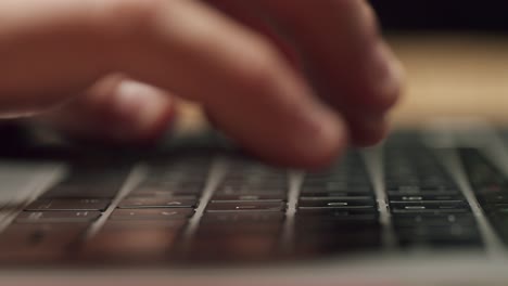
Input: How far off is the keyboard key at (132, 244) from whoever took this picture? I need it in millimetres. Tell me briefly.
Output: Looks like 207 mm.
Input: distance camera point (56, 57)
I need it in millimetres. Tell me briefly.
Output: 219 mm or so.
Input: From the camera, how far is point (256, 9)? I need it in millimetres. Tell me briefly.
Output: Around 232 mm.
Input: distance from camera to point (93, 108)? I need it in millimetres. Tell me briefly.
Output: About 301 mm from the camera.
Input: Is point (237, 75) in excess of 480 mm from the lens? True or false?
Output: false
